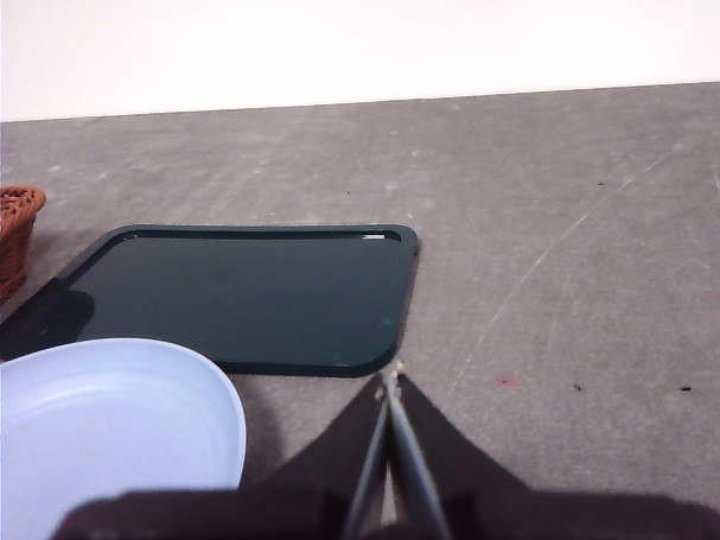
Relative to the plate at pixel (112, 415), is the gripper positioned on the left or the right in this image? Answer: Right.
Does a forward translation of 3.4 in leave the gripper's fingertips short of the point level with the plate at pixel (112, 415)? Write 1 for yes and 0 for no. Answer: 1
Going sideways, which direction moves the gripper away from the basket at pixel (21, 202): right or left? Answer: Right.
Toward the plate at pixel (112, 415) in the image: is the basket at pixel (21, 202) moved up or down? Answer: Down.
